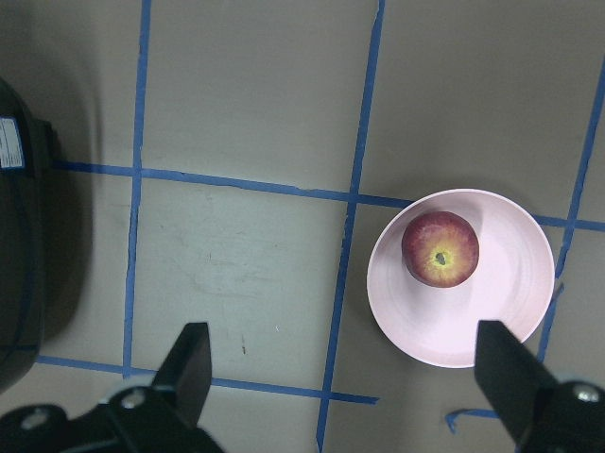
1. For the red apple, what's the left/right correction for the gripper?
10.6 cm to the right
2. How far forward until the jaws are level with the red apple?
26.3 cm
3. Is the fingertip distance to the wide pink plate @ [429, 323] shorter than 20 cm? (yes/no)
no
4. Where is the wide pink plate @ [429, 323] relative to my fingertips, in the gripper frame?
11.6 cm to the right, 14.2 cm down and 32.3 cm forward
